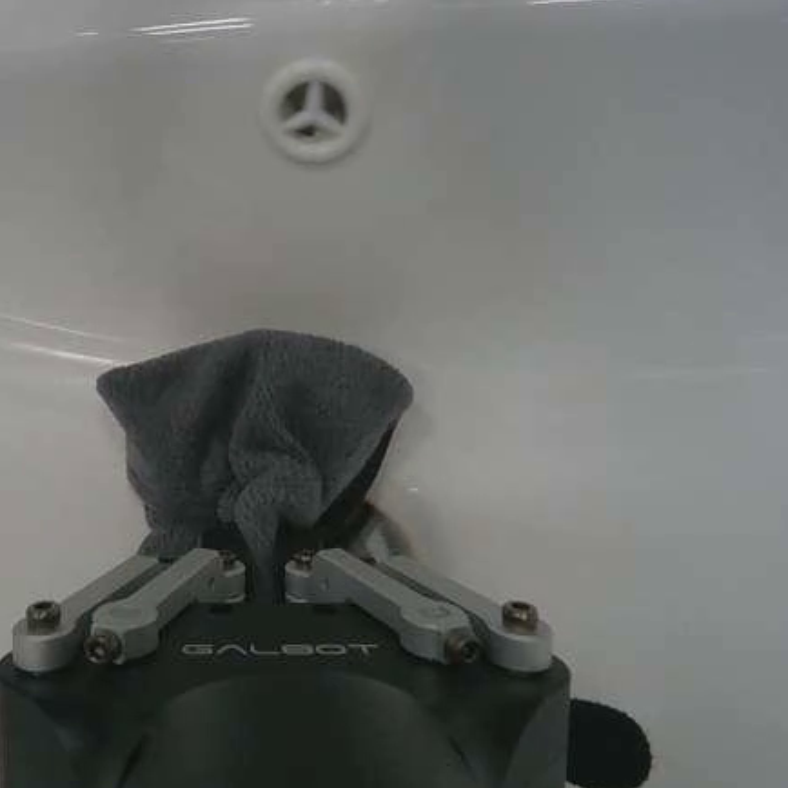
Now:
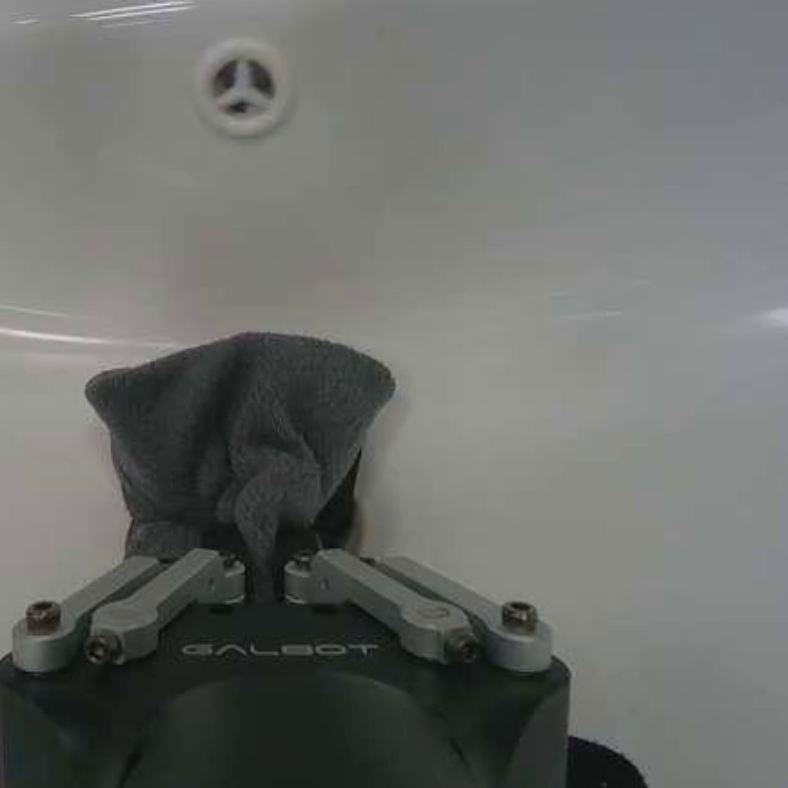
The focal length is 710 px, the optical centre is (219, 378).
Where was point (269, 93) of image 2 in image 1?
[341, 118]
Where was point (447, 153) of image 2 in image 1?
[530, 189]
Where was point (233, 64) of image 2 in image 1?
[304, 86]
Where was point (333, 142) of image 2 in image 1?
[405, 172]
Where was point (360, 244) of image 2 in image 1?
[427, 280]
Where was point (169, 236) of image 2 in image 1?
[224, 262]
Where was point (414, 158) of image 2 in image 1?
[493, 193]
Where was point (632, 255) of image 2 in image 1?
[731, 308]
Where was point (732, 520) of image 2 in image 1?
out of view
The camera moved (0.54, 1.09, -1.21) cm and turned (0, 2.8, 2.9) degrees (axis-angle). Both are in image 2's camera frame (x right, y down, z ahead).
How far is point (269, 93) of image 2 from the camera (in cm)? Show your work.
Match in image 1: (341, 118)
Lens distortion: small
With the camera's turn undone = (341, 118) rotated by (0, -2.8, -2.9) degrees = (292, 115)
Parallax in x = 292 − 269 = 23 px
Pixels from centre = 292 − 219 = 73 px
Depth = (focal length × move right − pixels from centre × move ahead) ÷ parallax = (710 × 0.54 − 73 × (-1.21)) ÷ 23 = (383.4 − (-88.33)) ÷ 23 = 471.73 ÷ 23 = 20.5 cm
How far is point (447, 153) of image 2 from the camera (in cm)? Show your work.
Match in image 1: (530, 189)
Lens distortion: small
With the camera's turn undone = (530, 189) rotated by (0, -2.8, -2.9) degrees = (480, 178)
Parallax in x = 480 − 447 = 33 px
Pixels from centre = 480 − 219 = 261 px
Depth = (focal length × move right − pixels from centre × move ahead) ÷ parallax = (710 × 0.54 − 261 × (-1.21)) ÷ 33 = (383.4 − (-315.81)) ÷ 33 = 699.21 ÷ 33 = 21.2 cm
